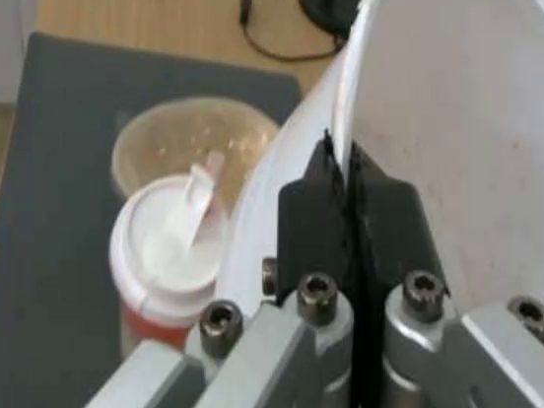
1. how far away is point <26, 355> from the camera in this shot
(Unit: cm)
46.4
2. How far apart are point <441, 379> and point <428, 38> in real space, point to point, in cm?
14.5
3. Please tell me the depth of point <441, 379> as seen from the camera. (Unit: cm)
8.4
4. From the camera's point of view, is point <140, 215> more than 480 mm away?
No
